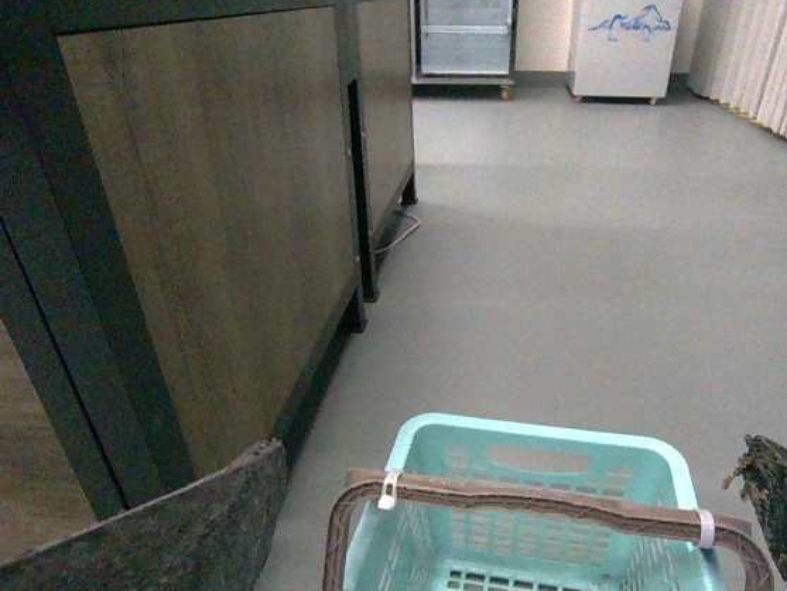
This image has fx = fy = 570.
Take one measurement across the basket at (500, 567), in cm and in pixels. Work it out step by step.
Physical size ~ 26.8 cm
Edges: (328, 542), (752, 542)
Size in pixels = 752 - 328 = 424 px
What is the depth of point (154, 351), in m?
0.43
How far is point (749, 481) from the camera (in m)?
0.10
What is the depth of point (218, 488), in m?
0.08
